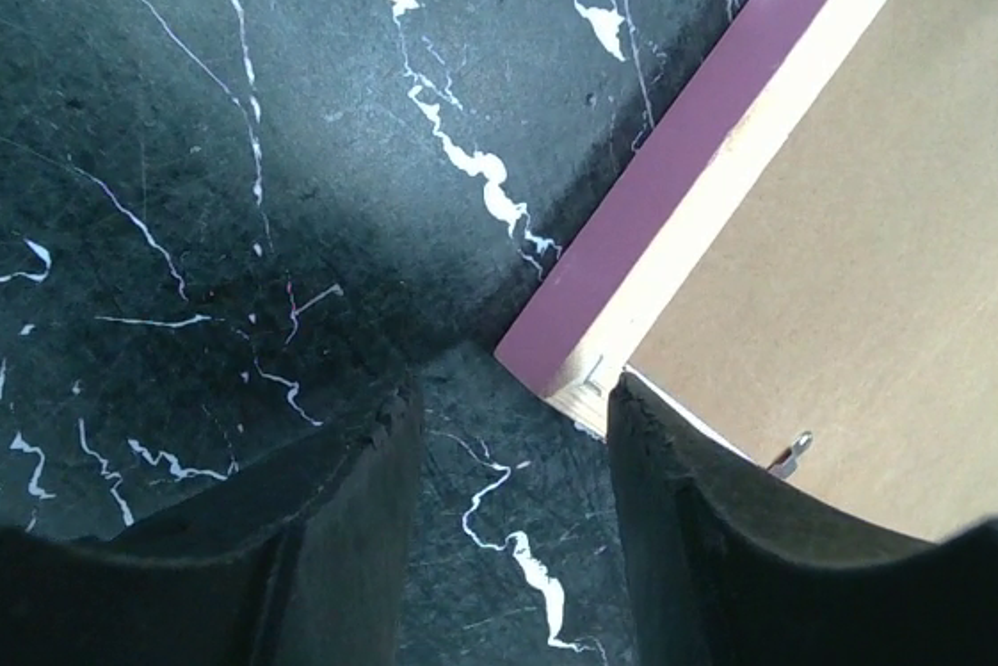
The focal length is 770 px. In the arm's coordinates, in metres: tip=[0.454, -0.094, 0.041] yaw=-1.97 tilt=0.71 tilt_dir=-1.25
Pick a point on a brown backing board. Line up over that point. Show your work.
Brown backing board: at (949, 300)
Spot straight below the gripper: (463, 340)
Offset right in the picture: about 0.177 m
Offset up in the picture: about -0.031 m (measured in the arm's xy plane; from this camera angle, the point appears above the landing spot)
Picture right, in the arm's axes = (cos(yaw), sin(yaw)) = (cos(-1.97), sin(-1.97)) = (-0.389, -0.921)
Picture up, in the arm's axes = (-sin(yaw), cos(yaw)) = (0.921, -0.389)
Move = offset right * picture right + offset up * picture up = 0.177 * (-0.389, -0.921) + (-0.031) * (0.921, -0.389) = (-0.097, -0.151) m
New position = tip + move = (0.454, -0.094) + (-0.097, -0.151) = (0.357, -0.245) m
Distance to move = sqrt((-0.097)^2 + (-0.151)^2) = 0.179 m
Already lined up (within 0.02 m)? 0.179 >= 0.02, so no
